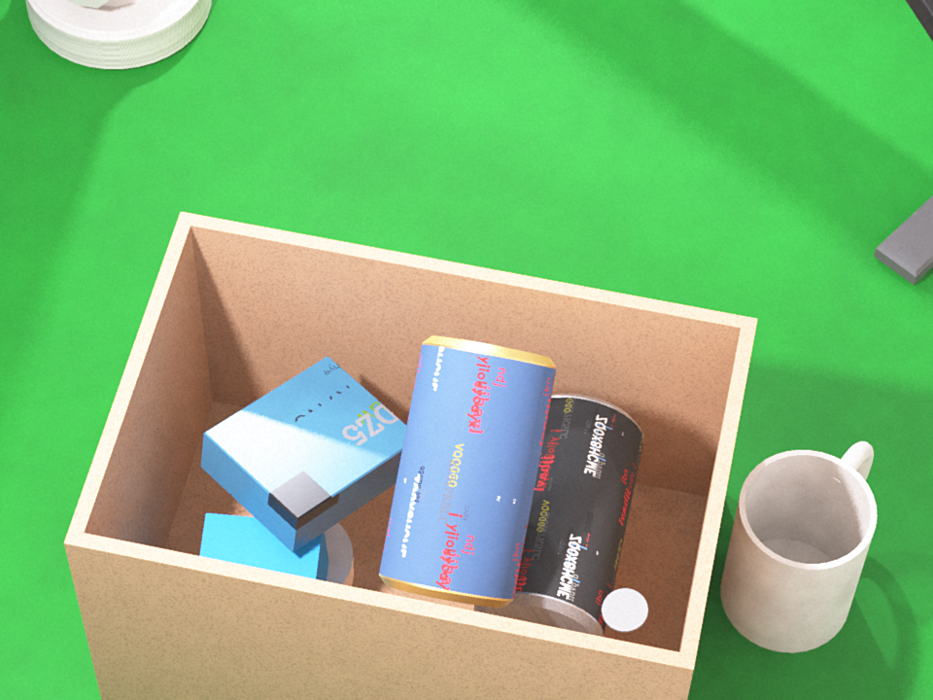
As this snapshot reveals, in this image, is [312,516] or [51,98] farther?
[51,98]

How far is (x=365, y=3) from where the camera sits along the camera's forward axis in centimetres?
157.7

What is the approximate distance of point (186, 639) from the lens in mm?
1218

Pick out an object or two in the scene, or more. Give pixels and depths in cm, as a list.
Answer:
- box (306, 453): 125.7 cm

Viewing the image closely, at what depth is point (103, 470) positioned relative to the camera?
1183mm

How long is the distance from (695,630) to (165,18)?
1.917ft

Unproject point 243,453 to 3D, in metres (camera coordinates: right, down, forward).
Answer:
(-0.113, 0.052, 1.252)

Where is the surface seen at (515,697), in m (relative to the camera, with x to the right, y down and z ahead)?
(0.024, 0.168, 1.193)

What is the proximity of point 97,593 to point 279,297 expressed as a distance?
197 mm

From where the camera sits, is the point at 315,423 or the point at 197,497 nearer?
the point at 315,423

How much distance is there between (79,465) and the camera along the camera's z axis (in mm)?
1383

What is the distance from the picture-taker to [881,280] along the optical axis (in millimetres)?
1463

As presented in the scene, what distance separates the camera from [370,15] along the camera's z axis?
1.572 metres

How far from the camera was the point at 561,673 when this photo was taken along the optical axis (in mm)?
1161

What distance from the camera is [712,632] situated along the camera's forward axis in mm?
1331

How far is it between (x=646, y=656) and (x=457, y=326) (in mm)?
235

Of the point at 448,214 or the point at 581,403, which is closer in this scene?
the point at 581,403

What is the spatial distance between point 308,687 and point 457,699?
79mm
